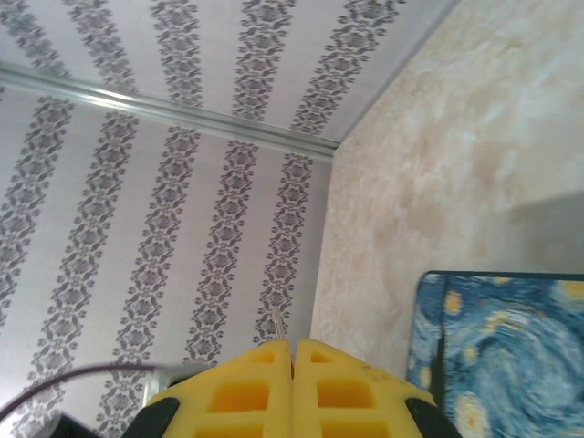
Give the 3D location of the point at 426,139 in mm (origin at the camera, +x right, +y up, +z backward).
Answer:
(153, 95, -406)

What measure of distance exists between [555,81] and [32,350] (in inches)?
33.69

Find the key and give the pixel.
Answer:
[277,324]

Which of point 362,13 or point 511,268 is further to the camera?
point 362,13

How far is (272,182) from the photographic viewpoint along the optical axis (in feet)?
2.719

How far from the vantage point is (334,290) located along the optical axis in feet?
2.047

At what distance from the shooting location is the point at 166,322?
72.2cm

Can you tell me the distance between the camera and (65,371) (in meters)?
0.668

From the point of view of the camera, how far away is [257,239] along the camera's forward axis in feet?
2.610

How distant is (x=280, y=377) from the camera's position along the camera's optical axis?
0.232ft

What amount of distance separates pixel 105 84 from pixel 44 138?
169 millimetres

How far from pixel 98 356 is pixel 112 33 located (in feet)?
1.926

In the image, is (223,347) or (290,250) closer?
(223,347)

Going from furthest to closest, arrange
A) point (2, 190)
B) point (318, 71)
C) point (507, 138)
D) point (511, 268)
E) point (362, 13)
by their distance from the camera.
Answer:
point (2, 190) > point (318, 71) > point (362, 13) > point (507, 138) > point (511, 268)

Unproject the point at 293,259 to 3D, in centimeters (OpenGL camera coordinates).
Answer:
(0.3, -8.2, -80.3)

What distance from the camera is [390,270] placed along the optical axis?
0.433m

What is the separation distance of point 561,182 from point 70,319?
30.89 inches

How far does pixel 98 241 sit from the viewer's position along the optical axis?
2.377 feet
